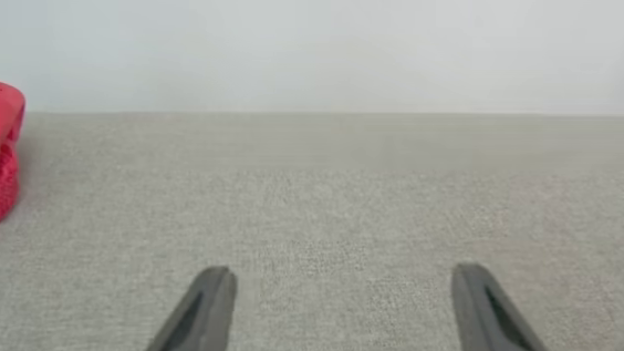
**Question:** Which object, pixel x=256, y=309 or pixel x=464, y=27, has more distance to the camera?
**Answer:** pixel x=464, y=27

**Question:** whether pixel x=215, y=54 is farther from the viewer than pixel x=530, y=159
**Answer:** yes

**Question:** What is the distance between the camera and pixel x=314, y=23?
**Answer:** 22.1 inches

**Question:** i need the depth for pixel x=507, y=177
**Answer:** 12.5 inches

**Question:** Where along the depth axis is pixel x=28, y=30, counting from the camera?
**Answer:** 21.1 inches

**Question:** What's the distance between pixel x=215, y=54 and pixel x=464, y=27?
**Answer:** 10.3 inches

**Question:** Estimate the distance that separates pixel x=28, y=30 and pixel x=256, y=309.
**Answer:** 17.7 inches

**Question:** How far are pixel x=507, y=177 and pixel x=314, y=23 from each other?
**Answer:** 12.2 inches

